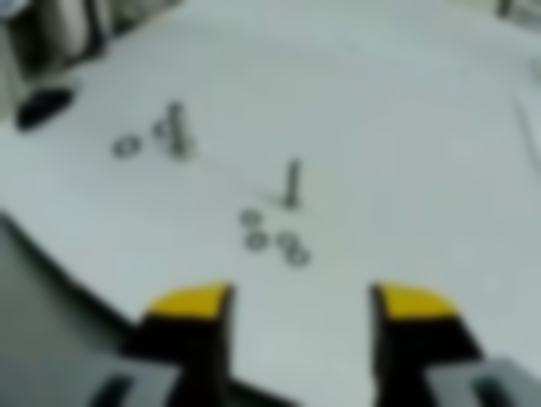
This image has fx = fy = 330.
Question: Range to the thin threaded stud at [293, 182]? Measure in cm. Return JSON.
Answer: {"value_cm": 31.0}

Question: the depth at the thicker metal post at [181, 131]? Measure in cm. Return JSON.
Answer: {"value_cm": 35.5}

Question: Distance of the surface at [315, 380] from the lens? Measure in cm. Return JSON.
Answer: {"value_cm": 23.3}

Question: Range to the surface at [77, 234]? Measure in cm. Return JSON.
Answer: {"value_cm": 31.0}

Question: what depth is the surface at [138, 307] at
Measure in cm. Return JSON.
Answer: {"value_cm": 26.8}

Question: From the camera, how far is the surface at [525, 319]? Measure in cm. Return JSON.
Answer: {"value_cm": 24.1}

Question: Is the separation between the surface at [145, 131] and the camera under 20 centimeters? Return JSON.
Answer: {"value": false}

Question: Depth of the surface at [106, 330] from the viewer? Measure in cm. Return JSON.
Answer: {"value_cm": 25.5}

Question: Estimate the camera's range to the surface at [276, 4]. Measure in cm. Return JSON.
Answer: {"value_cm": 73.0}

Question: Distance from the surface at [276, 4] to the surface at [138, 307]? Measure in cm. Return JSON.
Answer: {"value_cm": 76.3}

